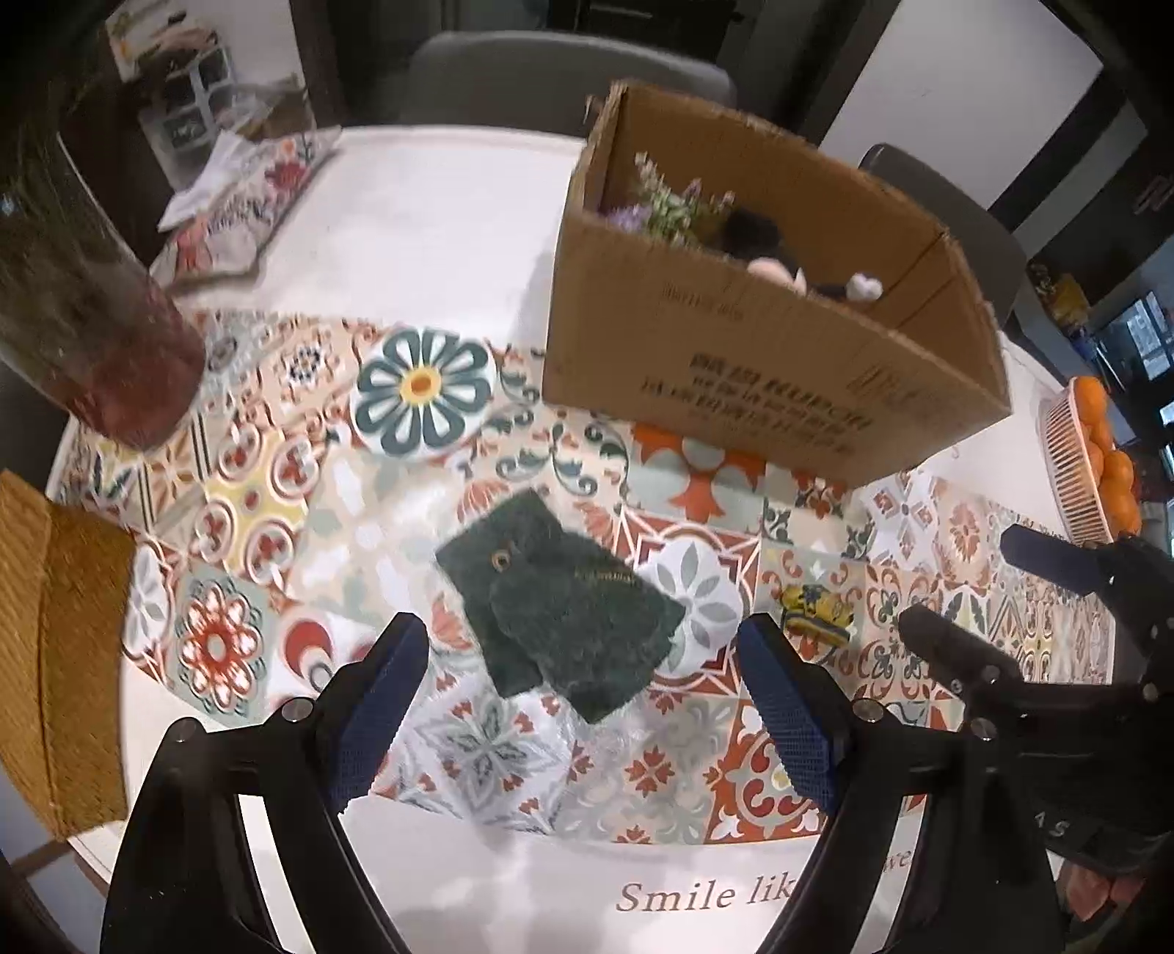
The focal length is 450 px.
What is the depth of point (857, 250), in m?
0.23
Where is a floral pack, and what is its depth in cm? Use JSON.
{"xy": [279, 183], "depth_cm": 27.0}
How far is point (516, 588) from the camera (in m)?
0.20
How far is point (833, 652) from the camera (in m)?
0.25
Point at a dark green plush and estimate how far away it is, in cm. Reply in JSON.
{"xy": [572, 617], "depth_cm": 19.8}
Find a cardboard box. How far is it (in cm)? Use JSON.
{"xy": [666, 336], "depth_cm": 18.9}
